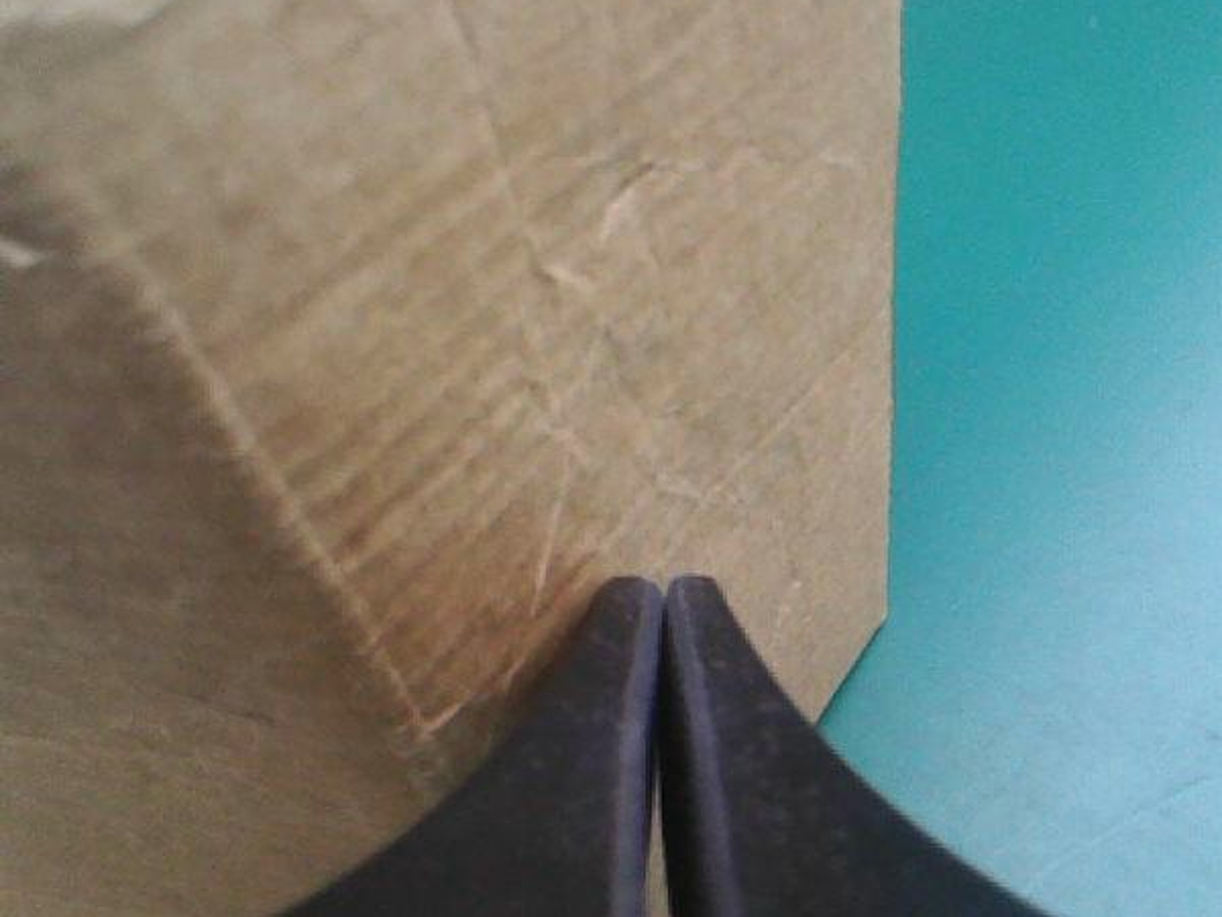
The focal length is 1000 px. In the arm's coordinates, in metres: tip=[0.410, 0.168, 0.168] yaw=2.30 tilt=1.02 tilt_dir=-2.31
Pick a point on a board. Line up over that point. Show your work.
Board: pixel (410, 351)
Spot straight below the gripper: (733, 849)
Gap right in the image: about -0.012 m
Gap up in the image: about 0.001 m
Image right, in the arm's axes = (cos(yaw), sin(yaw)) = (cos(2.30), sin(2.30)) = (-0.666, 0.746)
Image up, in the arm's axes = (-sin(yaw), cos(yaw)) = (-0.746, -0.666)
Move = gap right * image right + gap up * image up = -0.012 * (-0.666, 0.746) + 0.001 * (-0.746, -0.666) = (0.007, -0.010) m
Target = tip + move = (0.410, 0.168) + (0.007, -0.010) = (0.417, 0.158) m
Length of the move = sqrt(0.007^2 + (-0.010)^2) = 0.012 m
Lined up to begin with (within 0.02 m)? 0.012 < 0.02, so yes
